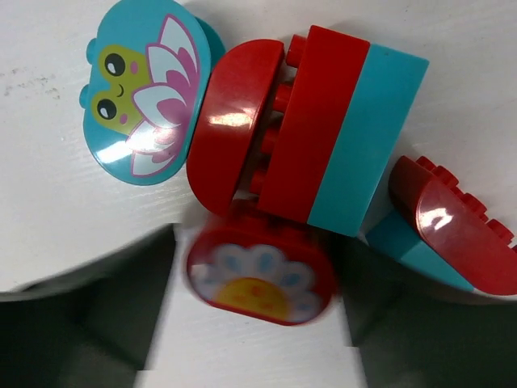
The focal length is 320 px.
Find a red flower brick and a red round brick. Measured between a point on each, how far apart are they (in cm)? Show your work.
Red flower brick: at (260, 279), depth ≈ 12.5 cm
Red round brick: at (230, 121), depth ≈ 10.6 cm
Gap across the image ≈ 5.8 cm
Depth gap = 12.5 − 10.6 = 1.9 cm
Distance = √(gap across the image² + depth gap²) = √(5.8² + 1.9²) = 6.1 cm
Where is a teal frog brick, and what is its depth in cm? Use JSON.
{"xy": [140, 101], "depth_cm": 10.5}
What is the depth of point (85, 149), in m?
0.15
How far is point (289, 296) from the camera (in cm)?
12.6
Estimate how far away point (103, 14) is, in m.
0.13
